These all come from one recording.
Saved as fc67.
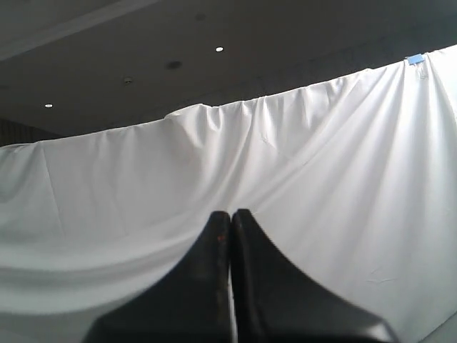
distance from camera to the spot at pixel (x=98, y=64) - 2.59 m
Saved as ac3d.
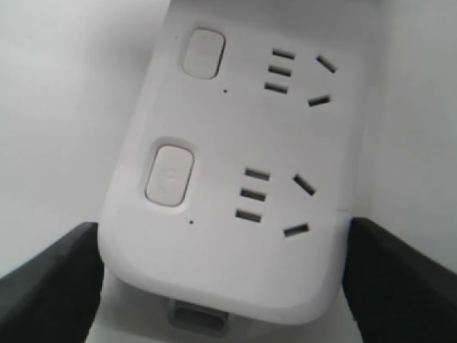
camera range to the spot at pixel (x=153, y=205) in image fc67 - 0.65 m
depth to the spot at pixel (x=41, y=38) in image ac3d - 0.15 m
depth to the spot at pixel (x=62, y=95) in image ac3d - 0.15 m
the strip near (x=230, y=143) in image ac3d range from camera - 0.11 m
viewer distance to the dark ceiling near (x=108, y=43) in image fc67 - 2.38 m
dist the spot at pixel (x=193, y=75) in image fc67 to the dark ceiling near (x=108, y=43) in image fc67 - 0.78 m
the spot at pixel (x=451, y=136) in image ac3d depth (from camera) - 0.16 m
